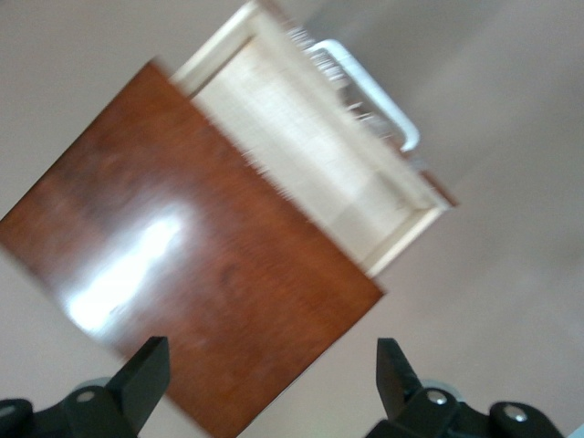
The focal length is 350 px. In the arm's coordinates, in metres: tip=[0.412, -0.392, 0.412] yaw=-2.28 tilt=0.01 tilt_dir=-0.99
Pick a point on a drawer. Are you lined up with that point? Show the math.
Drawer: at (311, 155)
Going straight down, the gripper lands at: (285, 266)
Error right in the picture ~ 0.034 m
Error up in the picture ~ 0.126 m
Picture right, in the arm's axes = (cos(yaw), sin(yaw)) = (cos(-2.28), sin(-2.28)) = (-0.651, -0.759)
Picture up, in the arm's axes = (-sin(yaw), cos(yaw)) = (0.759, -0.651)
Move = error right * picture right + error up * picture up = 0.034 * (-0.651, -0.759) + 0.126 * (0.759, -0.651) = (0.073, -0.108) m
Goal = tip + move = (0.412, -0.392) + (0.073, -0.108) = (0.485, -0.500) m
Distance to move = sqrt(0.073**2 + (-0.108)**2) = 0.130 m
Lined up (within 0.02 m)? 0.130 >= 0.02, so no
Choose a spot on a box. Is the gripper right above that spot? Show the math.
Box: at (182, 265)
Going straight down, the gripper lands at: (285, 266)
Error right in the picture ~ -0.108 m
Error up in the picture ~ 0.003 m
Picture right, in the arm's axes = (cos(yaw), sin(yaw)) = (cos(-2.28), sin(-2.28)) = (-0.651, -0.759)
Picture up, in the arm's axes = (-sin(yaw), cos(yaw)) = (0.759, -0.651)
Move = error right * picture right + error up * picture up = -0.108 * (-0.651, -0.759) + 0.003 * (0.759, -0.651) = (0.073, 0.080) m
Goal = tip + move = (0.412, -0.392) + (0.073, 0.080) = (0.485, -0.312) m
Distance to move = sqrt(0.073**2 + 0.080**2) = 0.108 m
Lined up (within 0.02 m)? 0.108 >= 0.02, so no
